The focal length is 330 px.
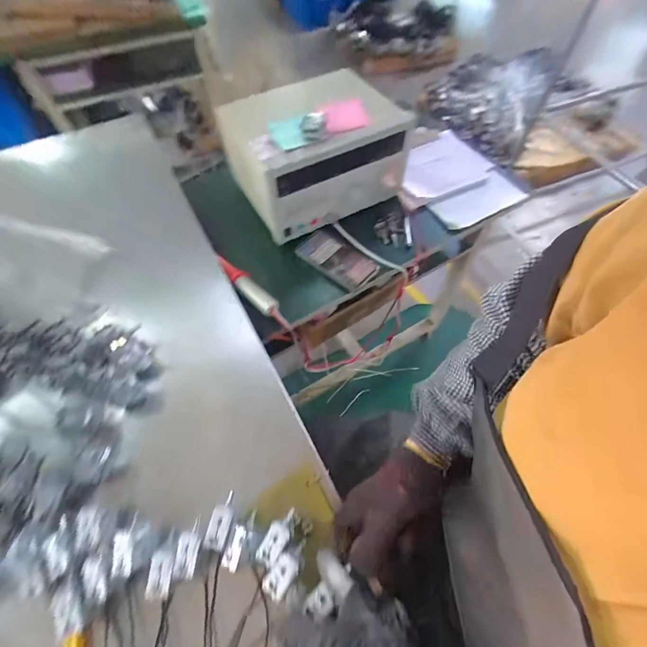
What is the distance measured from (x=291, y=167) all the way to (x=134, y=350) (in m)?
0.390

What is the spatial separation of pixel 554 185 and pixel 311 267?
5.552 ft

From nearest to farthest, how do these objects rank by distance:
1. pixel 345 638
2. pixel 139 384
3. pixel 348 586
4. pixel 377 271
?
1. pixel 345 638
2. pixel 348 586
3. pixel 139 384
4. pixel 377 271

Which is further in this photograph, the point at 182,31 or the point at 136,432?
the point at 182,31

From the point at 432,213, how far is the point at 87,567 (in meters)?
0.800

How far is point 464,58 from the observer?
200.2 centimetres

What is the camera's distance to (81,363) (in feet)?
1.621

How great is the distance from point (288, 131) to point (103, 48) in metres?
1.413

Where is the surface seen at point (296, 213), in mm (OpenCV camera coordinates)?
(-53, -216, 659)

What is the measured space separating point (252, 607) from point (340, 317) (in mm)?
515

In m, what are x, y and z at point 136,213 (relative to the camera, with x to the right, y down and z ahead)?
(-0.753, -0.442, 1.344)

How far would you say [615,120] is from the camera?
5.755ft

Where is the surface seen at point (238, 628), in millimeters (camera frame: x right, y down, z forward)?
(-96, 343, 375)

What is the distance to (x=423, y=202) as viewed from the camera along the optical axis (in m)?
0.750

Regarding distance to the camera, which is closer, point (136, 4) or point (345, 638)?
point (345, 638)

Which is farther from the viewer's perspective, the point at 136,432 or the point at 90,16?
the point at 90,16

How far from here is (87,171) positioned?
1165mm

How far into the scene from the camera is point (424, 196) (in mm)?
753

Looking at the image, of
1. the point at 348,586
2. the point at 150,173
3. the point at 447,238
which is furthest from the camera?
the point at 150,173

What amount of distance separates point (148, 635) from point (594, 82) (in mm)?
2832

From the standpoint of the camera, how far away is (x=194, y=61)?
4.589 feet

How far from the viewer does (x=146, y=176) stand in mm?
1212

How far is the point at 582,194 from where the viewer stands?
1833 millimetres
